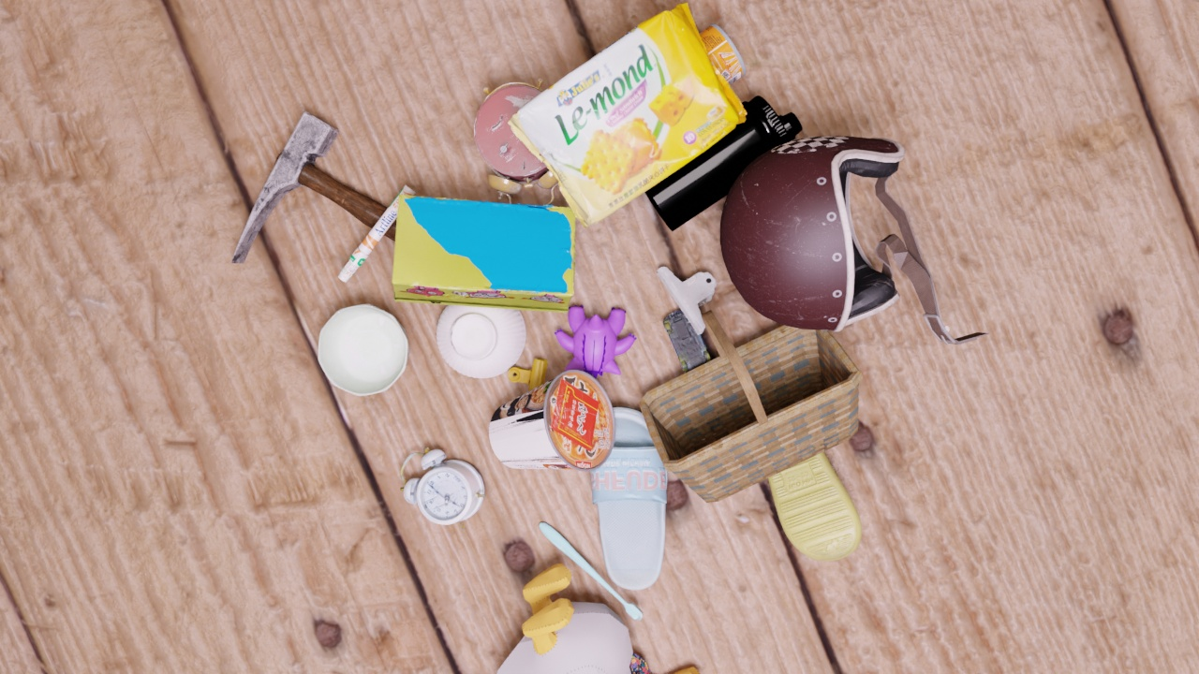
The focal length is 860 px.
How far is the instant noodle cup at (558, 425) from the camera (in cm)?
107.0
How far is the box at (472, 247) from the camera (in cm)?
106.0
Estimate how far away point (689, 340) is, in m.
1.095
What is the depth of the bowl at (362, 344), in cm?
111.4
